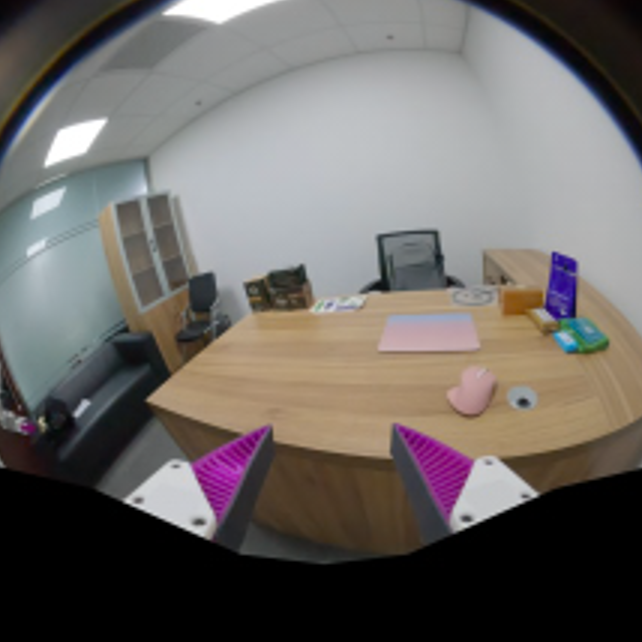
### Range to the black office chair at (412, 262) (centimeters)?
148.2

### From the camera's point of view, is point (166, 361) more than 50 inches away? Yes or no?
yes

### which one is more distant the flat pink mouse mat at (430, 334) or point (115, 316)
point (115, 316)

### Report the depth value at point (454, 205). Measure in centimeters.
165.5

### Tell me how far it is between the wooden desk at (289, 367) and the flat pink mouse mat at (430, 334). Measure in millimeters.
380

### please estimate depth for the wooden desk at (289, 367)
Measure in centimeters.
66.3

